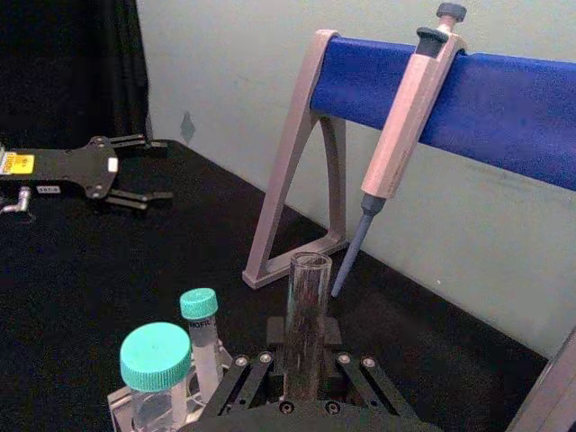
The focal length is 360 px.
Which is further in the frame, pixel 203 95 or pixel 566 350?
pixel 203 95

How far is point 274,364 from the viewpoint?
0.14 m

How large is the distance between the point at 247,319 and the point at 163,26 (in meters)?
0.69

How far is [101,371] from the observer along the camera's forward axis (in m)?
0.30

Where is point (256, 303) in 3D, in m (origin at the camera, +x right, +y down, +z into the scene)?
(-0.033, 0.097, 0.393)

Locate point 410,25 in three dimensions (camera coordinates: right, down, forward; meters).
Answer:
(0.134, -0.204, 0.376)

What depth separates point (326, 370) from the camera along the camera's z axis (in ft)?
0.45

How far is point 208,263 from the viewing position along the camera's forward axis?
449 mm

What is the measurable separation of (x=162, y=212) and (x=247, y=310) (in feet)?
0.83

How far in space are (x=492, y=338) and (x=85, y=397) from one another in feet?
1.28

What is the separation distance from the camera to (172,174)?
68.7 cm

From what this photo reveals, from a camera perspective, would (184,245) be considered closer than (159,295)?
No

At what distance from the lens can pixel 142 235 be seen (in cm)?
49.5

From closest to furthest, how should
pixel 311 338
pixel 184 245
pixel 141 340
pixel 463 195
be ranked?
1. pixel 311 338
2. pixel 141 340
3. pixel 463 195
4. pixel 184 245

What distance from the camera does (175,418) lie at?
7.46 inches

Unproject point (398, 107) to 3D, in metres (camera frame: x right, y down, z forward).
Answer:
(0.078, -0.075, 0.245)

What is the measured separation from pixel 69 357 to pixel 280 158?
26.9 cm

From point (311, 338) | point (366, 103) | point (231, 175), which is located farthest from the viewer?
point (231, 175)

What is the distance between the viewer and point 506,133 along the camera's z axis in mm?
225

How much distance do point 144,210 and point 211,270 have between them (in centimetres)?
13.6

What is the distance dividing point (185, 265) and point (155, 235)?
0.09 metres

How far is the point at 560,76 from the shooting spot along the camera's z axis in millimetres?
205

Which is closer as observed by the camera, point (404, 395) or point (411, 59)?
point (411, 59)
